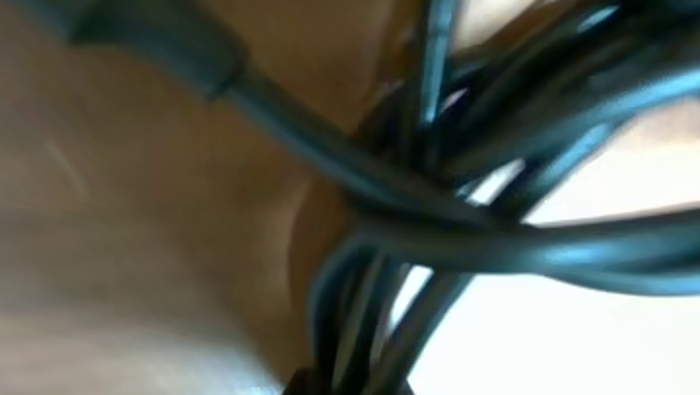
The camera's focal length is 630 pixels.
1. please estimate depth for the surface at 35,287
0.086m
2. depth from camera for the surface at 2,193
0.079m
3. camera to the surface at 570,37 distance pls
0.076m
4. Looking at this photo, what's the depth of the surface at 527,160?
0.081m
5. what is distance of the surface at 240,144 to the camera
0.079m
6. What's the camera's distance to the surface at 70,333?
0.091m
